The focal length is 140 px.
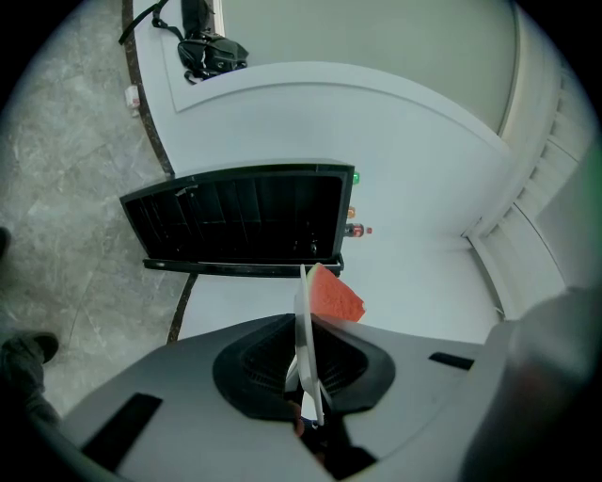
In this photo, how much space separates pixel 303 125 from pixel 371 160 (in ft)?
1.22

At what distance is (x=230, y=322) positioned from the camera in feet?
2.46

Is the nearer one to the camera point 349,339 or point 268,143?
point 349,339

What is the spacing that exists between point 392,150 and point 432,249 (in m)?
0.88

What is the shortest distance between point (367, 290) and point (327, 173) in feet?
2.39

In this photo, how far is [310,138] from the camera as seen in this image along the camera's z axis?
1.885 ft

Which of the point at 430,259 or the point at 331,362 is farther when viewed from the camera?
the point at 430,259

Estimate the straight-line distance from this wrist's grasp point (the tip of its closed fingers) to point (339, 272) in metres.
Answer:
0.47

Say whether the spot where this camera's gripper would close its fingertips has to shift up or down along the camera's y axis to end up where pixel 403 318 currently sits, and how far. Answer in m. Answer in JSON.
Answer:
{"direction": "down", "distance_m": 0.402}

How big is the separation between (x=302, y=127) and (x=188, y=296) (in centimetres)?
128.7

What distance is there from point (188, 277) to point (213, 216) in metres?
0.60

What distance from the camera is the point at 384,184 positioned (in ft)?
2.29

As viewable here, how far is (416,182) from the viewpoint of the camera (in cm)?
66.7

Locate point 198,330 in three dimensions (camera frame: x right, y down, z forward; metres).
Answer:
(-0.653, 0.569, 0.709)

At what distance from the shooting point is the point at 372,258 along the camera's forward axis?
923 mm

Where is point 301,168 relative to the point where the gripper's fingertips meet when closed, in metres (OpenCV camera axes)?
(-0.006, -0.261, 0.265)

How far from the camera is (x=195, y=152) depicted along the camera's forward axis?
1.925 feet

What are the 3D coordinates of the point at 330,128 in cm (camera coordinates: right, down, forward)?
(13.6, -51.9, 53.9)

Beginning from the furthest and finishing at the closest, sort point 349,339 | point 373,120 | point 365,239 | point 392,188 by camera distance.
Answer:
point 365,239
point 392,188
point 373,120
point 349,339

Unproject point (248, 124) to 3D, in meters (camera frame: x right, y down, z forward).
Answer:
(-0.240, -0.545, 0.526)

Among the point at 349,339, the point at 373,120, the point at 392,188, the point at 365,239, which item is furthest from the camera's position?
the point at 365,239

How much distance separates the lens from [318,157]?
24.80 inches

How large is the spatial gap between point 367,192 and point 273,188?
1.699 ft

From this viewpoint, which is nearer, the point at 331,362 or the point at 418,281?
the point at 331,362

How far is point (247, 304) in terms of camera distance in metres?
0.82

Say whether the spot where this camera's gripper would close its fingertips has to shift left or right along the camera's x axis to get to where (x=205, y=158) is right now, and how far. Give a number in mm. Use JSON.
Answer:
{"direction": "left", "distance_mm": 520}

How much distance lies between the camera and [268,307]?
31.87 inches
